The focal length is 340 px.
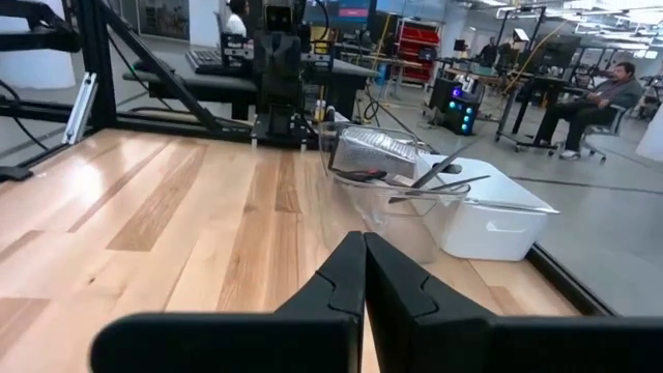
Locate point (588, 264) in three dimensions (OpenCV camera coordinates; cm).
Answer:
(173.4, 51.6, 225.3)

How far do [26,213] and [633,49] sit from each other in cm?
603.7

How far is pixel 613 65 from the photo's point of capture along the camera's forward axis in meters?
4.244

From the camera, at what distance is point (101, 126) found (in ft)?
2.257

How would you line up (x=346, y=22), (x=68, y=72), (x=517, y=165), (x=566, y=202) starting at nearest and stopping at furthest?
1. (x=346, y=22)
2. (x=566, y=202)
3. (x=68, y=72)
4. (x=517, y=165)

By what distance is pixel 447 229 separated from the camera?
42.1cm

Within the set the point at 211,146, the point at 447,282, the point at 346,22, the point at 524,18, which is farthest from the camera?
the point at 524,18

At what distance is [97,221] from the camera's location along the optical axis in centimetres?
40.6

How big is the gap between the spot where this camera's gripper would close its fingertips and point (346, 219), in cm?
39.8

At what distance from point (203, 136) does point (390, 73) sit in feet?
17.060

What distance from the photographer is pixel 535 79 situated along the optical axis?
4514 millimetres

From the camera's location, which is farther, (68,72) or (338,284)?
(68,72)

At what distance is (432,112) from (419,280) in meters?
5.705

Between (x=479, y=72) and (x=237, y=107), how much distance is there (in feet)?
15.424

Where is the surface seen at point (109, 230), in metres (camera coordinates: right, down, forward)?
(-0.261, 0.050, 0.393)

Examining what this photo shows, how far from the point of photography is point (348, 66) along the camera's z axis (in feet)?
3.936

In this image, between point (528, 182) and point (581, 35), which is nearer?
point (528, 182)

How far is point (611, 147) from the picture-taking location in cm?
508.0

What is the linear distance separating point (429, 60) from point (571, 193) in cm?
259.2

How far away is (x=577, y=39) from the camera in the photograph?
4164 mm

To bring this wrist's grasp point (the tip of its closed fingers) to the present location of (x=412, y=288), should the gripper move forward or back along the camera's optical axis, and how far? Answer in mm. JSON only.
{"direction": "back", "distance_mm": 42}

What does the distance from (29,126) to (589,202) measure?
4125 mm

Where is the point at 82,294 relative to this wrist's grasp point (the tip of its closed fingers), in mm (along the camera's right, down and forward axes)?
(-238, 78, 194)

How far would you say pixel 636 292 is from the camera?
204.2cm

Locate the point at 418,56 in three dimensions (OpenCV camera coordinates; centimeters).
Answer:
(124.8, -191.1, 487.3)

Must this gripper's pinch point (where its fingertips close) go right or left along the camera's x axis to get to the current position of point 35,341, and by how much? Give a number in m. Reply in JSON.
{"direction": "left", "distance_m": 0.238}

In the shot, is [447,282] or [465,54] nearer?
[447,282]
